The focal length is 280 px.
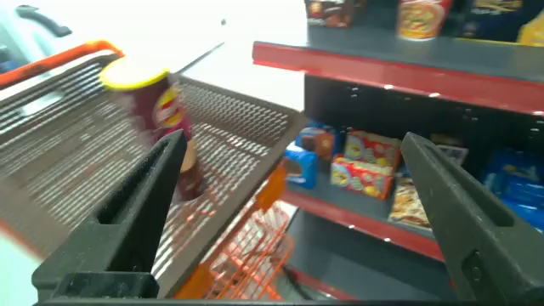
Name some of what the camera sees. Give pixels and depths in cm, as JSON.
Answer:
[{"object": "brown basket", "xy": [246, 119], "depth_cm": 52.2}, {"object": "chip can", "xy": [157, 110], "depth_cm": 31.9}]

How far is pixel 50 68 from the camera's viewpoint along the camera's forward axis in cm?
61.1

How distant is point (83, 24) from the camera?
1.74 meters

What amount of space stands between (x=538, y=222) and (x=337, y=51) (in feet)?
1.71

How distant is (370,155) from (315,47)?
1.283ft

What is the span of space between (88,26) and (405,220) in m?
2.10

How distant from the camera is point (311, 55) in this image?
0.49 m

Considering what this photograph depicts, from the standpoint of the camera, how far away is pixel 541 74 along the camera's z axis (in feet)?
1.26

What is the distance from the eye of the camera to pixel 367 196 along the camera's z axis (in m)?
0.74

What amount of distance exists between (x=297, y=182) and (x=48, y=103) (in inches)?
23.93

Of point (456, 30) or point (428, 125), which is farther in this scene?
point (428, 125)

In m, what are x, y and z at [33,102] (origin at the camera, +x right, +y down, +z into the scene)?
(-0.495, -0.114, 0.569)

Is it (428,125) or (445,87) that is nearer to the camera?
(445,87)

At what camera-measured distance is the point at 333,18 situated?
541 mm

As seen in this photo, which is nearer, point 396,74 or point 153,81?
point 153,81

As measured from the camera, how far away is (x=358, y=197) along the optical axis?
2.426 ft

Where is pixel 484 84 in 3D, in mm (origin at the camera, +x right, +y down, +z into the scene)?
(307, -105, 394)

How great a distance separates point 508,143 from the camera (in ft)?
2.06
